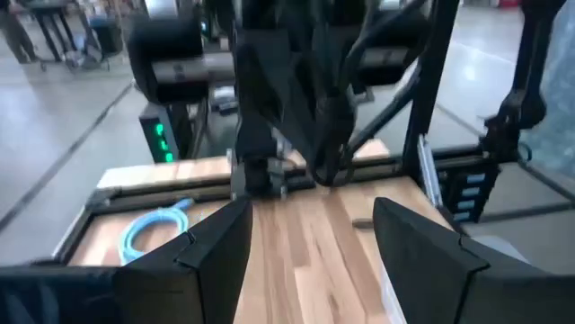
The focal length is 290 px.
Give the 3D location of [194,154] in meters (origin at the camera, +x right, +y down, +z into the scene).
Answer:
(-0.639, -0.069, 1.962)

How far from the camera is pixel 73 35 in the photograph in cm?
486.5

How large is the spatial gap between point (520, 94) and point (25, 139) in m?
3.887

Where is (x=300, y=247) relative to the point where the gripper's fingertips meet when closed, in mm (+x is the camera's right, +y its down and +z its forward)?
(11, 138, 441)

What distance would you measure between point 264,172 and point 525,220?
5.794 feet

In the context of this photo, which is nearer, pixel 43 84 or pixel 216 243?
pixel 216 243

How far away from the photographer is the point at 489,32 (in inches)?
195.72

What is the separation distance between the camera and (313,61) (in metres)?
0.172

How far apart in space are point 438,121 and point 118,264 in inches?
111.91

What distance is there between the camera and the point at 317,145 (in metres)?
0.150

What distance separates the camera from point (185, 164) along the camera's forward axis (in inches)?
31.31

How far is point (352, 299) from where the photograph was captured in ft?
1.506

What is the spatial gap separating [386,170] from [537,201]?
171.3 centimetres

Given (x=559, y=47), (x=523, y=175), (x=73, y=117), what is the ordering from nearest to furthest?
(x=559, y=47), (x=523, y=175), (x=73, y=117)

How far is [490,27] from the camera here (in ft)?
17.072

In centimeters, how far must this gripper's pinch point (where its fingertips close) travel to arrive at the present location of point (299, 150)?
6.1

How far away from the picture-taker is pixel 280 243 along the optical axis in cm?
56.2

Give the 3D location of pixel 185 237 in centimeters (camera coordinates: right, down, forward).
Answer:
(-2.6, 1.8, 7.3)

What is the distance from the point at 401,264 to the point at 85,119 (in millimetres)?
4005

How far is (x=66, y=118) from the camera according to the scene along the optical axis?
3.317 m

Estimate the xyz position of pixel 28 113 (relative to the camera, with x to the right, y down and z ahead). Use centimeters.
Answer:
(-313.3, -60.8, 345.5)

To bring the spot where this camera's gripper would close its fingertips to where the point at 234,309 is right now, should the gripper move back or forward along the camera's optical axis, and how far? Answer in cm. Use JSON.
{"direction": "back", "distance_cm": 2.6}

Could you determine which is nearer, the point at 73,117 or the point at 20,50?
the point at 73,117

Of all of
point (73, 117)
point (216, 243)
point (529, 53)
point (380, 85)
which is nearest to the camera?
point (216, 243)

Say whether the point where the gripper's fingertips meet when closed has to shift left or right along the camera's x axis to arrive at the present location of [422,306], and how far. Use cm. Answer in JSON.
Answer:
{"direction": "right", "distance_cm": 2.5}

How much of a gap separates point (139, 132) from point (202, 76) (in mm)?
3143

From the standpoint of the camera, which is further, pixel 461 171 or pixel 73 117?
pixel 73 117
